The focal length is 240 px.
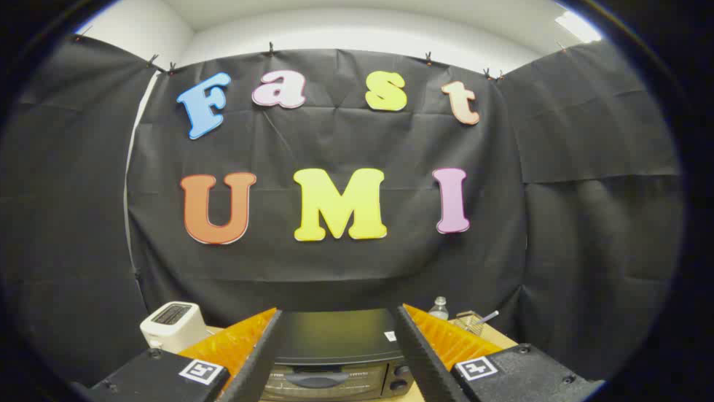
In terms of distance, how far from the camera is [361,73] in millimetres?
866

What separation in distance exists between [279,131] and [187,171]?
40.0 centimetres

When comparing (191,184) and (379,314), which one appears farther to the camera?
(191,184)

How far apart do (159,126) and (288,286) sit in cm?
95.9

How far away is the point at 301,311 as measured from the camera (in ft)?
2.487

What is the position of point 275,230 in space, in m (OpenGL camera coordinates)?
(-0.284, -0.117, -0.776)

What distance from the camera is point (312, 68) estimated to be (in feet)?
2.722

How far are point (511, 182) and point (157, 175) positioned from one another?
158.8cm

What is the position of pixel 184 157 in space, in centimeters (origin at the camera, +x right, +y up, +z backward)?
(-66.3, 21.0, -72.0)

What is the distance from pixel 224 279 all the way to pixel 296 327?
0.434m

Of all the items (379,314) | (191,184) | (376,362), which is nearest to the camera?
(376,362)

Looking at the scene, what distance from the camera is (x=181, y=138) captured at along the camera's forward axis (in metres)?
0.718

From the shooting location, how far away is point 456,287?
88.7 cm

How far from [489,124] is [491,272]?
800 mm

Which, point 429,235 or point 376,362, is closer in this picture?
point 376,362

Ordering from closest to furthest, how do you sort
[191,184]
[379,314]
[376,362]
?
[376,362], [379,314], [191,184]

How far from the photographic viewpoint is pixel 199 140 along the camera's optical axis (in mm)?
737

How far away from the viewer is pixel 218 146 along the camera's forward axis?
2.469ft

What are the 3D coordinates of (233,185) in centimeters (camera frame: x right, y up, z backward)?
(-43.8, 7.0, -75.7)

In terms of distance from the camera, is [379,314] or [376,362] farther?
[379,314]

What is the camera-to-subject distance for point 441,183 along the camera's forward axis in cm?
89.7

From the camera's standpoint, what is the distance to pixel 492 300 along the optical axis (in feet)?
2.989

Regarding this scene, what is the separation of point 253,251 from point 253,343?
746mm
